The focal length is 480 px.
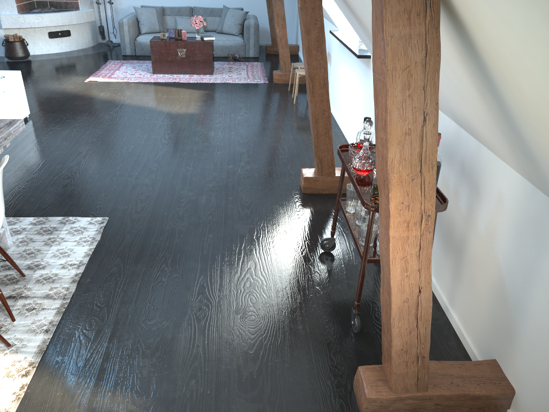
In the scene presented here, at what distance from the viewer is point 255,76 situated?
7.31 m

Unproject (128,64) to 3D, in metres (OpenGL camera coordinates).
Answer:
(-2.39, 2.33, -7.81)

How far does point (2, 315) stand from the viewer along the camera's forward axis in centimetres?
247

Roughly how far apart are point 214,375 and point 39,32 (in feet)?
26.5

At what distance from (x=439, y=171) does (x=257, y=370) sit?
124 centimetres

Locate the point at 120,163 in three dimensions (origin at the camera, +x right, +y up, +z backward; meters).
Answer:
(-1.37, 0.38, -4.25)

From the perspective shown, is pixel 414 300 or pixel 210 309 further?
pixel 210 309

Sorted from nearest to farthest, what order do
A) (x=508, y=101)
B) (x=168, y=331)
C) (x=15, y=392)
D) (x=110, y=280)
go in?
(x=508, y=101) → (x=15, y=392) → (x=168, y=331) → (x=110, y=280)

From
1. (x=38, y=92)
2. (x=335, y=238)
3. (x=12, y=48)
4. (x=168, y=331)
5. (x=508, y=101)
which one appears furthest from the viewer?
(x=12, y=48)

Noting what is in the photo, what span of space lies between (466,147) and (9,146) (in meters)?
4.11

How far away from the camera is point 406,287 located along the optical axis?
167 cm

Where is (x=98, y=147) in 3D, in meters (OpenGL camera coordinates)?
(-1.68, 0.56, -4.56)

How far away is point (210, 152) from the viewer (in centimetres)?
453

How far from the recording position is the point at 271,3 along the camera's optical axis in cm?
852

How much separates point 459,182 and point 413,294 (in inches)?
38.6

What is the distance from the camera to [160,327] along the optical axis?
2.43 metres

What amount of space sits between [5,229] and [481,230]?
2.72 metres

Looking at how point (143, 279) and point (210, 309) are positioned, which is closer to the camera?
point (210, 309)

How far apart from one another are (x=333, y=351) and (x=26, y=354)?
4.78 ft

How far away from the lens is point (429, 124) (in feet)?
4.53

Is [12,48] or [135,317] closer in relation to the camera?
[135,317]

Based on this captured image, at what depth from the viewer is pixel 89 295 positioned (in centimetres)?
263

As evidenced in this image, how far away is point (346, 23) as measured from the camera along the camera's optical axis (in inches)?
207
